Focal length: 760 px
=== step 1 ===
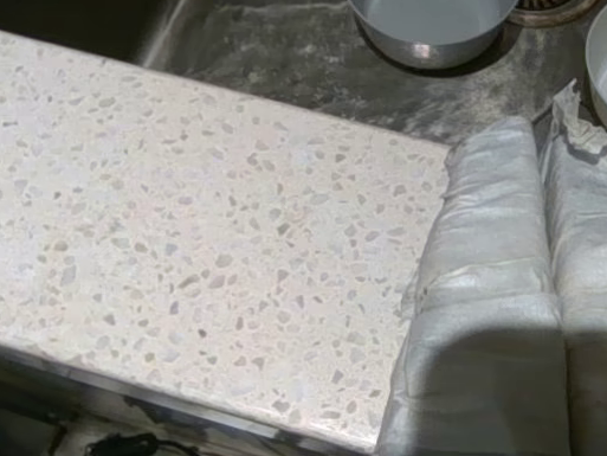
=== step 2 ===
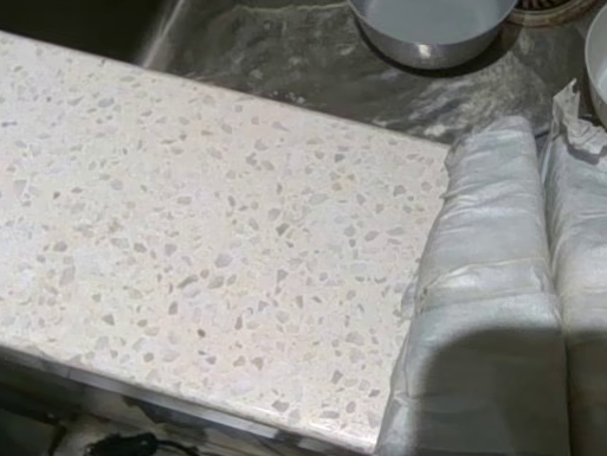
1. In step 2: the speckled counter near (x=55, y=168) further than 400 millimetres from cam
No
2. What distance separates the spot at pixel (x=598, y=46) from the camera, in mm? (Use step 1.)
It's 476 millimetres away.
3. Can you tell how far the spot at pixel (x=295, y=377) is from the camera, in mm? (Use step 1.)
Roughly 212 millimetres from the viewpoint.
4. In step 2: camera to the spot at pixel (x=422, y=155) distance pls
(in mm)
Its depth is about 238 millimetres.
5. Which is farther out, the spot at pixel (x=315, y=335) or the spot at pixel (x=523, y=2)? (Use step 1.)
It's the spot at pixel (x=523, y=2).
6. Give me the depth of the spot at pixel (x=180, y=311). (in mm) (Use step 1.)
The camera is 225 millimetres from the spot at pixel (x=180, y=311).
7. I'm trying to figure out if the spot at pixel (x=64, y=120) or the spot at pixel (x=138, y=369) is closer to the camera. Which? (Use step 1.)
The spot at pixel (x=138, y=369) is the nearer one.
